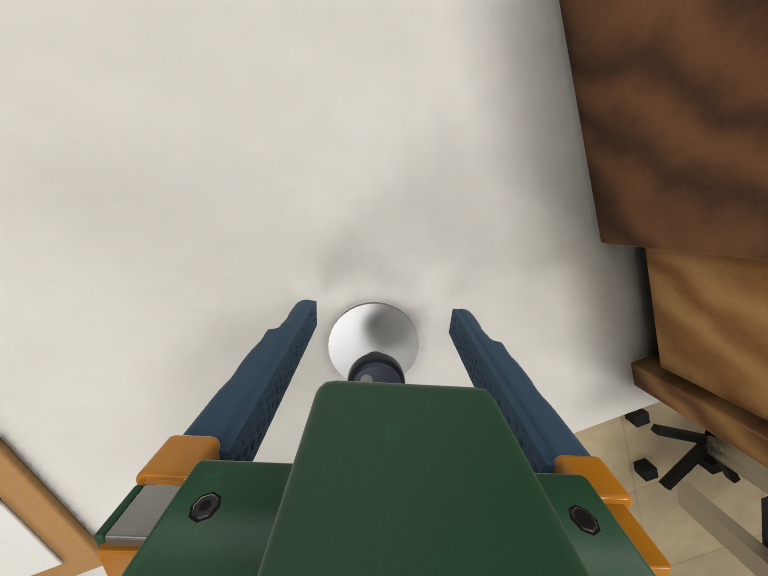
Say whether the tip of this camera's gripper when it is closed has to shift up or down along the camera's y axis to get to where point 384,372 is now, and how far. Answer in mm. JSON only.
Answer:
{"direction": "down", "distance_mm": 30}

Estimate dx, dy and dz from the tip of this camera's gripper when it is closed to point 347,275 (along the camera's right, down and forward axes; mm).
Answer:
(-26, -27, 29)

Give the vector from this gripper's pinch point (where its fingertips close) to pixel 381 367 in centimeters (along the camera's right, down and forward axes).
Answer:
(-0.2, 2.7, -1.3)

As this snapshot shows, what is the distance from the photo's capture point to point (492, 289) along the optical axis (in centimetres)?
20.6

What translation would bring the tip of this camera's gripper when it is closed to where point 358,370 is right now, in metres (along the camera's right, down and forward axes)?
(-0.014, 0.029, -0.013)

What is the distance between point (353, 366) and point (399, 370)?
1.05 inches

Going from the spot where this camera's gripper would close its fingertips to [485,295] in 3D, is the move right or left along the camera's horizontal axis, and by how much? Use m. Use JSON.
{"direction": "right", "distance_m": 0.076}

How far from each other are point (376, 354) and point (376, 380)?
14 millimetres

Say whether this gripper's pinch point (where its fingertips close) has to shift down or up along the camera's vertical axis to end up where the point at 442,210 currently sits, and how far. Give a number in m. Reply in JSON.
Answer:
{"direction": "up", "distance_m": 0.071}

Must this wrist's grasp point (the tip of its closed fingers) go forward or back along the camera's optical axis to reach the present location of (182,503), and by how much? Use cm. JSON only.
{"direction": "back", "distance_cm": 12.0}

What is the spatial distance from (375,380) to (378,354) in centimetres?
1.4

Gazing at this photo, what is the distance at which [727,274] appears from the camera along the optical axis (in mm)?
149

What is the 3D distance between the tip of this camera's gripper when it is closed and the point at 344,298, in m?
0.045

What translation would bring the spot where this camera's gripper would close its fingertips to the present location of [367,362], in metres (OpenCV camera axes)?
(-0.009, 0.024, -0.013)

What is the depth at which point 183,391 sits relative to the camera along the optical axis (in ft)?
0.693

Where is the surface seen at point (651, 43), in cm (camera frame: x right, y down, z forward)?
(12.4, -11.4, 12.8)

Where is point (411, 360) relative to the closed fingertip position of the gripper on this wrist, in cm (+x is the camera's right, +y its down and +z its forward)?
(2.1, 3.8, 4.5)

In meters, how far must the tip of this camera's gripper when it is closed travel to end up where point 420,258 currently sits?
0.055

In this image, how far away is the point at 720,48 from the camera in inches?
4.24

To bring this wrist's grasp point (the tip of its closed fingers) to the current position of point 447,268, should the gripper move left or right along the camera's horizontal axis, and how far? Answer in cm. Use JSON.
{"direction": "right", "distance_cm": 4.6}
